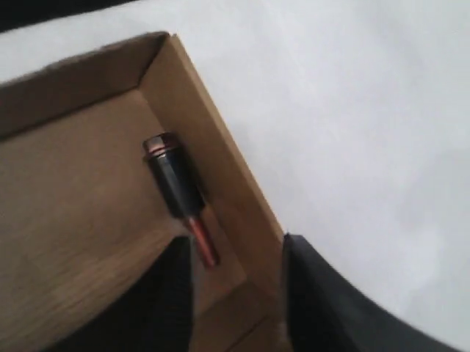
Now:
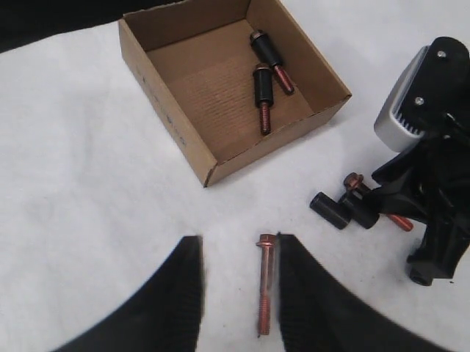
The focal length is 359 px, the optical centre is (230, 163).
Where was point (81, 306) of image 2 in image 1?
out of view
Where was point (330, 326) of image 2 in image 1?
on the gripper
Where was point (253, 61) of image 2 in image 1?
[149, 193]
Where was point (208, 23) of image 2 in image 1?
[52, 114]
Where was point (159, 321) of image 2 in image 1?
on the gripper
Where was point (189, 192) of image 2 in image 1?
out of view
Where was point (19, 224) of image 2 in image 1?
out of view
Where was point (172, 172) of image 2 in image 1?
out of view
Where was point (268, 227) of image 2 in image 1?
out of view
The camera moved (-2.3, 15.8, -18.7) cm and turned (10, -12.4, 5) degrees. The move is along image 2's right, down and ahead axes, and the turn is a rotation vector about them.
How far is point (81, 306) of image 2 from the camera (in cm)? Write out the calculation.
In image 1: out of view, so can't triangulate
Depth ~ 26.1 cm
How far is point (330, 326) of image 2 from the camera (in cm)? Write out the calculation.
In image 1: it moves with the camera, so can't triangulate
Depth ~ 6.8 cm
